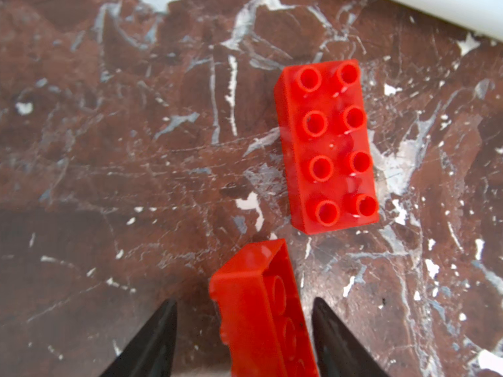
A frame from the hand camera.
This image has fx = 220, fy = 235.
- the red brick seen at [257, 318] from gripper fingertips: 1.0 in
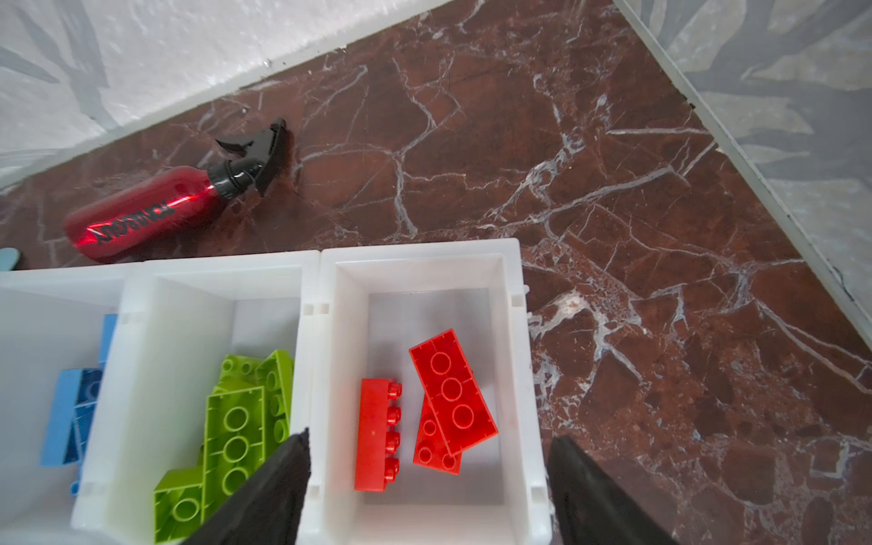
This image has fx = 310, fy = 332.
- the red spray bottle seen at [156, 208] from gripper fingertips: 11.6 in
